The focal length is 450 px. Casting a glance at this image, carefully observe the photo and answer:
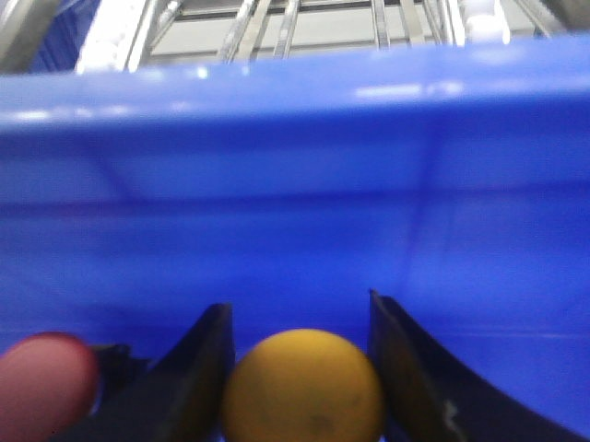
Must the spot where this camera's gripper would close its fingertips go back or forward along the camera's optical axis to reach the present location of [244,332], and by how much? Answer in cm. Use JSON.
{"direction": "forward", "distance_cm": 4.5}

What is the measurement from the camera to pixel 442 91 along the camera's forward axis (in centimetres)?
8.0

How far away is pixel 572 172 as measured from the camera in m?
0.090

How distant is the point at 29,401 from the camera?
0.436ft

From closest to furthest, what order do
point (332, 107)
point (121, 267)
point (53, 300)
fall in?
point (332, 107)
point (121, 267)
point (53, 300)

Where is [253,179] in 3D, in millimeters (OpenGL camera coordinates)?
(-9, 7, -95)

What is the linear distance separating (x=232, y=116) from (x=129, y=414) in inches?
2.05

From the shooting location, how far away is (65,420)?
13.3cm

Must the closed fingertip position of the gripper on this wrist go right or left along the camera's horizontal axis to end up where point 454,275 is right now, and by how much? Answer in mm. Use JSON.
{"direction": "right", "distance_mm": 42}

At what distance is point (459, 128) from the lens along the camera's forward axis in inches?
3.25

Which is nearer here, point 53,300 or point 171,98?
point 171,98

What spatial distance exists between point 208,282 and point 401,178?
0.068m

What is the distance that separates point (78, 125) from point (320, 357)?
68mm

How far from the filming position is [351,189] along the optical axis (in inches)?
3.79

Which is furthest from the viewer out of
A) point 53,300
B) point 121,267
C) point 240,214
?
point 53,300

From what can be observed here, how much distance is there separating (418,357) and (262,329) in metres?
0.085

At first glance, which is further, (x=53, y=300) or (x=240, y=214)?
(x=53, y=300)

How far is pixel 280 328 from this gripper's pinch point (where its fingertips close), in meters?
0.043

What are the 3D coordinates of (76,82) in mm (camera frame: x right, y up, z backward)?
(-46, 27, -94)

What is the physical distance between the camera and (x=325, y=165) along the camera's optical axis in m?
0.091

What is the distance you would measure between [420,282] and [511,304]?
34 millimetres

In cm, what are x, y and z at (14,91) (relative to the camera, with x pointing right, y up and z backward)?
(-5.9, 2.5, -9.4)

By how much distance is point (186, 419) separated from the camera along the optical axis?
7.3cm

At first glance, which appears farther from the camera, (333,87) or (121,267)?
(121,267)

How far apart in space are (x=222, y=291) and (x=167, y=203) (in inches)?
1.75

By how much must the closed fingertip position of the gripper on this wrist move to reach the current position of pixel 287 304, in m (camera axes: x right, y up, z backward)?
(-0.004, 0.002, -0.026)

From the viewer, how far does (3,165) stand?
0.094 m
